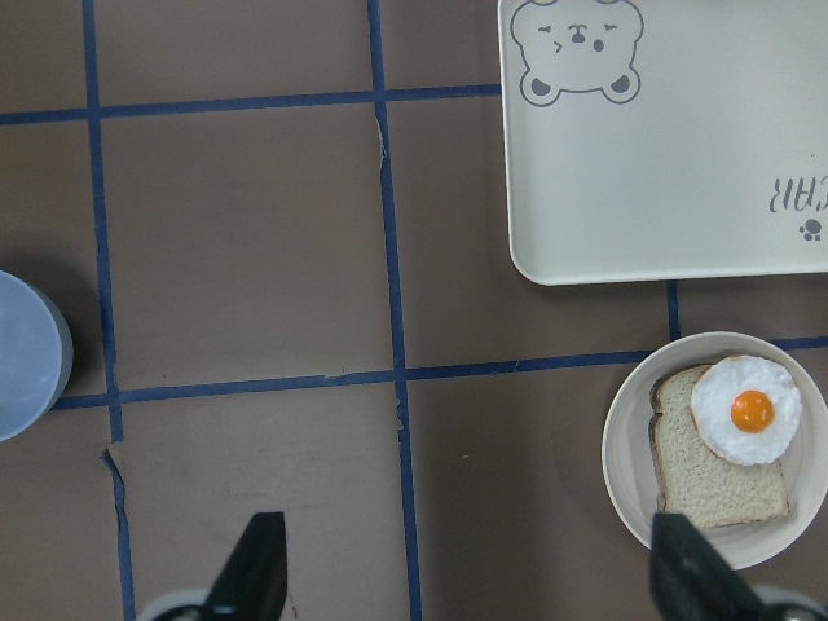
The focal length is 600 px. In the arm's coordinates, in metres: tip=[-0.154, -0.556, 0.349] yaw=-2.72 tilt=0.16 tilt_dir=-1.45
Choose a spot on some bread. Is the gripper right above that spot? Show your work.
Bread: at (719, 492)
Spot straight below the gripper: (416, 398)
Offset right in the image ≈ 0.253 m
Offset up in the image ≈ -0.083 m
Image right, in the arm's axes = (cos(yaw), sin(yaw)) = (cos(-2.72), sin(-2.72)) = (-0.912, -0.409)
Image up, in the arm's axes = (-sin(yaw), cos(yaw)) = (0.409, -0.912)
Move = offset right · image right + offset up · image up = 0.253 · (-0.912, -0.409) + (-0.083) · (0.409, -0.912) = (-0.265, -0.028) m
Goal = tip + move = (-0.154, -0.556) + (-0.265, -0.028) = (-0.419, -0.584) m
Distance to move = √((-0.265)² + (-0.028)²) = 0.266 m
Lined up (within 0.02 m)? 0.266 ≥ 0.02, so no
